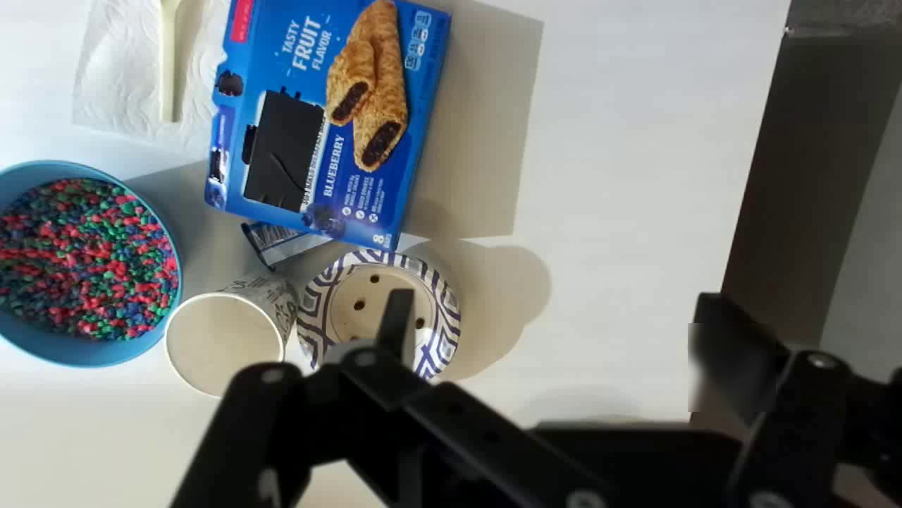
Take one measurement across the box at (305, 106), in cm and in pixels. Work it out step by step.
Actual size ≈ 16.9 cm
Opposite edges: (215, 87), (426, 133)
Size in pixels = sqrt((426 - 215)^2 + (133 - 87)^2) = 216 px
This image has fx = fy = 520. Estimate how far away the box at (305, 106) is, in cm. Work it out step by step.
Distance from the camera = focal length * actual size / size in pixels = 520 * 16.9 / 216 = 40.7 cm
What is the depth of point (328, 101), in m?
0.41
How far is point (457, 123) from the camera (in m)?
0.47
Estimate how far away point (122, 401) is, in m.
0.53
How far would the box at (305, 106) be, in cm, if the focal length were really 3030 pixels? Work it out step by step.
Distance from the camera = focal length * actual size / size in pixels = 3030 * 16.9 / 216 = 237.1 cm
